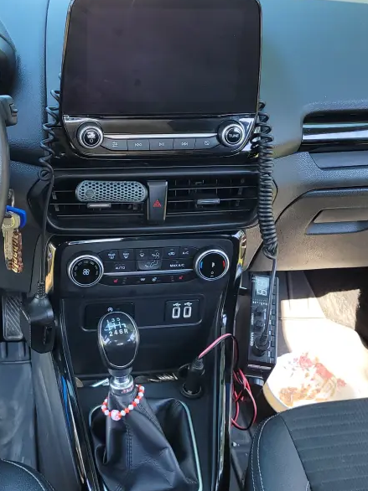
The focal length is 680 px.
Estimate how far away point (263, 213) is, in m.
0.852
